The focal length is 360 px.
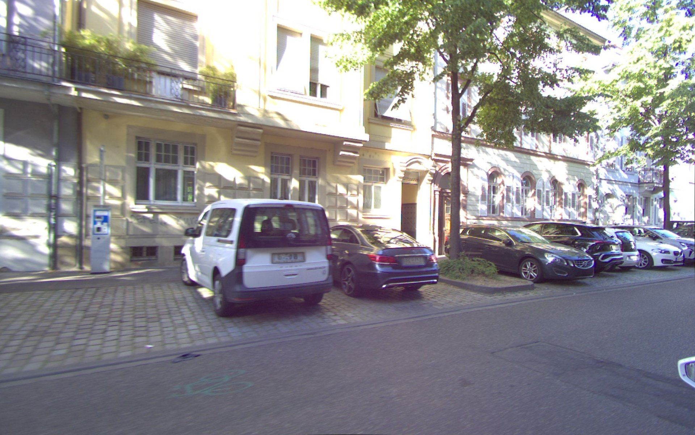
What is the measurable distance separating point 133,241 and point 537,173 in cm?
1946

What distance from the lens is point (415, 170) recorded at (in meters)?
15.6

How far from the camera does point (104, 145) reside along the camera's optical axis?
976 cm

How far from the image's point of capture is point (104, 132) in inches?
385

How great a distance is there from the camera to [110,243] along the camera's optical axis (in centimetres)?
979

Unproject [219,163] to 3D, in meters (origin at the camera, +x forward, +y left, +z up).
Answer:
(11.29, 4.12, 1.72)

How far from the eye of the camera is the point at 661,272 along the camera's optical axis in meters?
11.9

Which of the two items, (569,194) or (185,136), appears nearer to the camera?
(185,136)

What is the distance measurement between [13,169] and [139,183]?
2700 mm

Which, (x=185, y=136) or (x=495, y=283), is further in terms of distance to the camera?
(x=185, y=136)

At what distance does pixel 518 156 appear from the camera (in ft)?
62.2

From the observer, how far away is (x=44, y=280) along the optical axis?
787 centimetres

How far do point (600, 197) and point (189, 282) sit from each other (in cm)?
2597

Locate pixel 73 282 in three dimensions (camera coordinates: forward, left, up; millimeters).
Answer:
(7818, 6076, -1306)

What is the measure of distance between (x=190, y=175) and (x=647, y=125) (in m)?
20.8

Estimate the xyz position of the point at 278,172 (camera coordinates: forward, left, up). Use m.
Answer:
(12.59, 2.53, 1.64)

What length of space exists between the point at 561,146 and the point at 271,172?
17608mm

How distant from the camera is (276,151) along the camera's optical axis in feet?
40.6

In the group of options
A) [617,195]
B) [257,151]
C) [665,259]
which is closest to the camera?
[257,151]

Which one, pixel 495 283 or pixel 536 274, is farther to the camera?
pixel 536 274

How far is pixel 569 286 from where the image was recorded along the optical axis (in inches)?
343

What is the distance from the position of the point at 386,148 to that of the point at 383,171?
950mm

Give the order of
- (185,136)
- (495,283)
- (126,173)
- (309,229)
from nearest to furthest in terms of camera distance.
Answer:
1. (309,229)
2. (495,283)
3. (126,173)
4. (185,136)
